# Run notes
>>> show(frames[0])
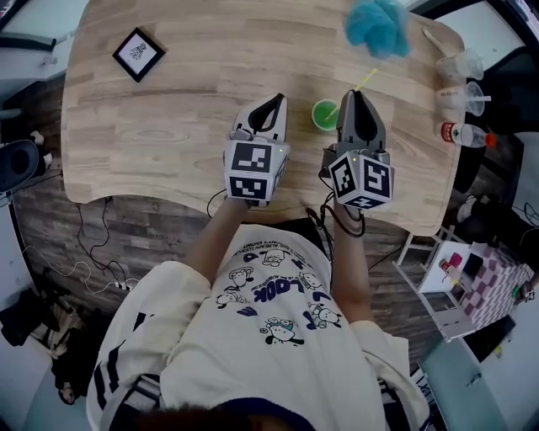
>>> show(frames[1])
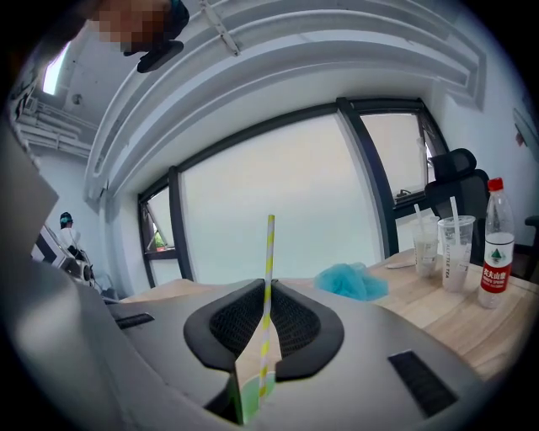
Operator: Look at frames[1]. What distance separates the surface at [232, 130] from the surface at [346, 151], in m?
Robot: roughly 0.880 m
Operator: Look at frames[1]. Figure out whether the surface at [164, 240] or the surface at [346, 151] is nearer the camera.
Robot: the surface at [346, 151]
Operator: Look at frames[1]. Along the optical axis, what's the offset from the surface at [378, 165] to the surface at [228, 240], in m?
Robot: roughly 0.364 m
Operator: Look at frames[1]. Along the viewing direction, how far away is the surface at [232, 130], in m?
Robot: roughly 0.885 m
